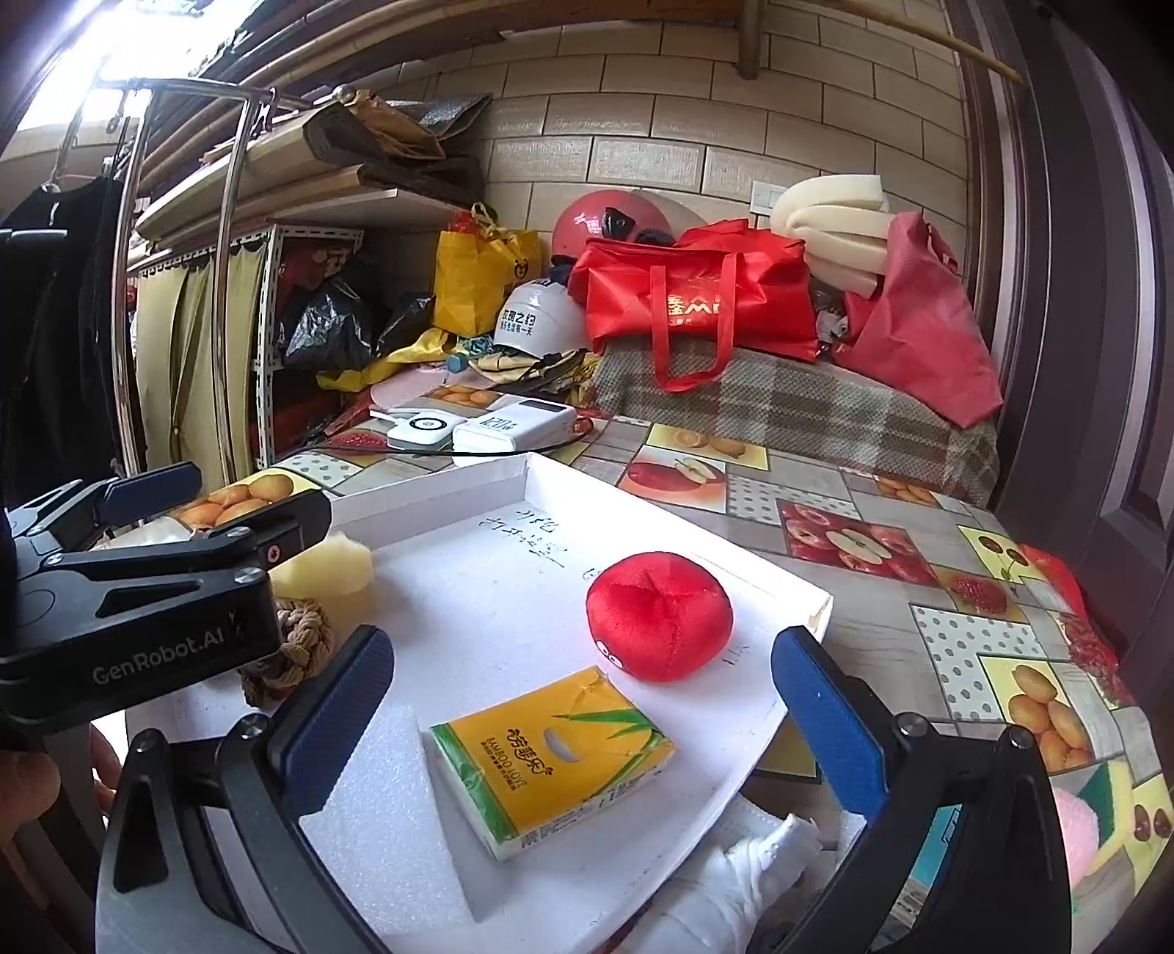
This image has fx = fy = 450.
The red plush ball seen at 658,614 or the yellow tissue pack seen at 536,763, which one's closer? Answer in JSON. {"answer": "yellow tissue pack"}
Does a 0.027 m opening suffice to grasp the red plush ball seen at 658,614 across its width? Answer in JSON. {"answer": false}
